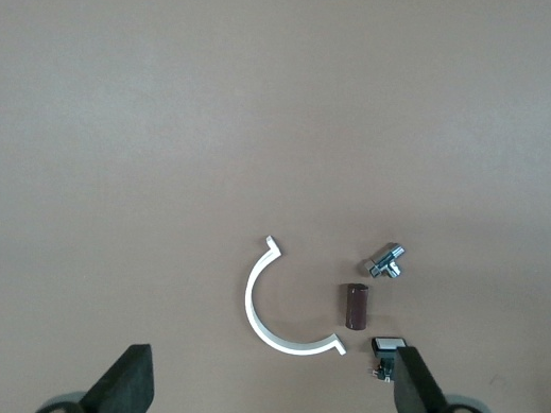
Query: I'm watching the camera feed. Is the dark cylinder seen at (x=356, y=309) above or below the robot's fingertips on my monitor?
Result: Above.
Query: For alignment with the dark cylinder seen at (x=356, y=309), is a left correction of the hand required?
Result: Nope.
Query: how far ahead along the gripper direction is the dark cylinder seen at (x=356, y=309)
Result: 409 millimeters.
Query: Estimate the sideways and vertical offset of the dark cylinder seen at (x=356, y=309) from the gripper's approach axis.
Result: 89 millimeters to the right; 109 millimeters down.
